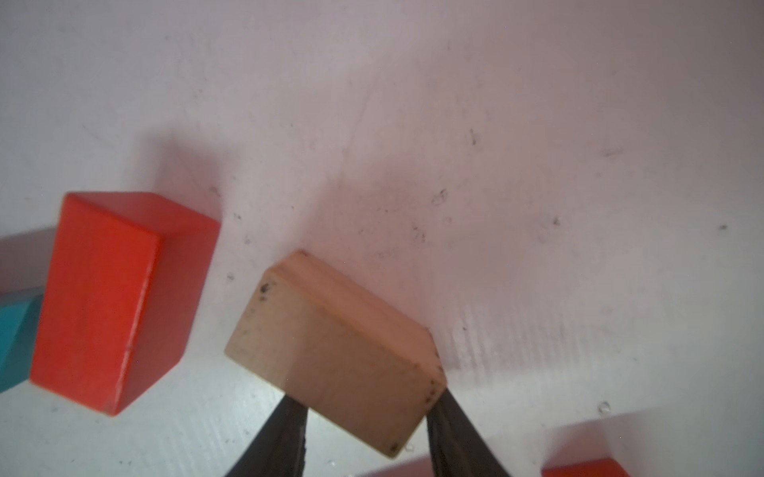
the 3d offset from hand to the plain wood block at column 330, row 350 in hand frame
In m, please. Format: JSON Count right and down and forward as positive.
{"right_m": -0.012, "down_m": -0.030, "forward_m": -0.010}

